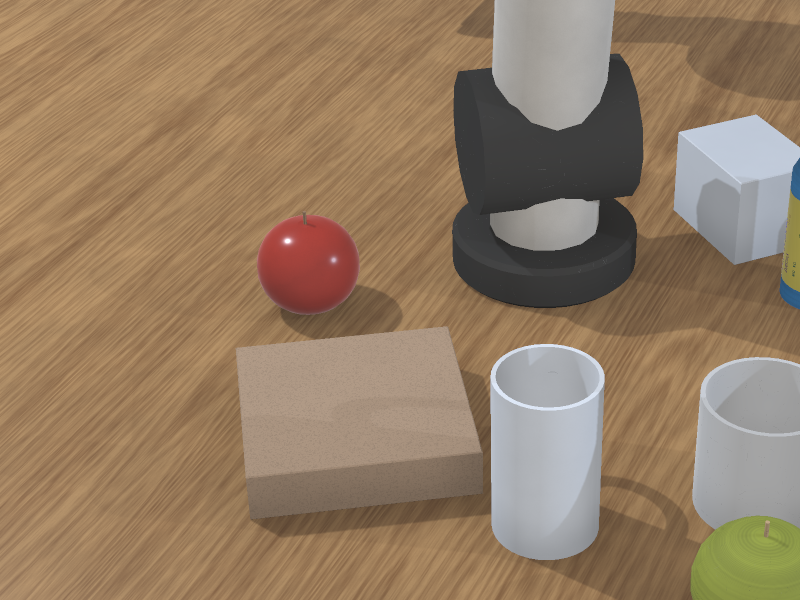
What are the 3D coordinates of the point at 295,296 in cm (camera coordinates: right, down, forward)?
(-7.7, -0.3, 121.0)

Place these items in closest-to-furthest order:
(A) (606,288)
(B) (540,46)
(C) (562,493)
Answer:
1. (C) (562,493)
2. (B) (540,46)
3. (A) (606,288)

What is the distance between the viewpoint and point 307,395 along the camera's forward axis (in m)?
1.100

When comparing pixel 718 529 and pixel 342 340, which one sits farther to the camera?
pixel 342 340

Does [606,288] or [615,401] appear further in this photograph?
[606,288]

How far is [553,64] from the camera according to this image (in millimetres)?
1145

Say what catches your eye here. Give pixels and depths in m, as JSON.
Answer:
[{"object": "mug", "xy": [546, 450], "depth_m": 0.961}]

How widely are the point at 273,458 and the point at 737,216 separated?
43.5cm

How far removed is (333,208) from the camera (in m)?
1.381

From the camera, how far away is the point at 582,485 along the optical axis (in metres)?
0.983

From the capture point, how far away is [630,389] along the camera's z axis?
1152 mm

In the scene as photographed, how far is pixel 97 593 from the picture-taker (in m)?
0.997

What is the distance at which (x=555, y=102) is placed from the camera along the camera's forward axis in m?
1.167

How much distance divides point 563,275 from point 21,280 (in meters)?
0.430

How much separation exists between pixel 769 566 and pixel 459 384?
27.8cm

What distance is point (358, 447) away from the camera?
1.051m

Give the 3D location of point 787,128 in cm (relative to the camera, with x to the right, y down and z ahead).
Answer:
(34.8, -15.4, 147.2)

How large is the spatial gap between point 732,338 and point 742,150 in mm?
172
